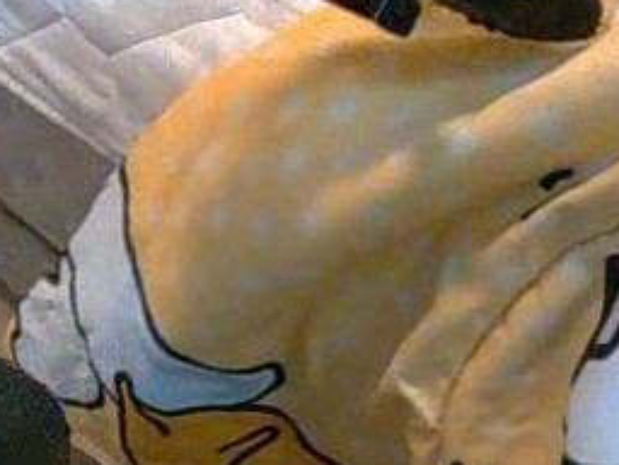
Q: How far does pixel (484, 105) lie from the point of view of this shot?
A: 33 centimeters
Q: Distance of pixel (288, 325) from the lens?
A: 41 centimeters
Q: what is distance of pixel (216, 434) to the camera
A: 50 centimeters
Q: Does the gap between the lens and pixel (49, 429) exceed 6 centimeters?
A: Yes
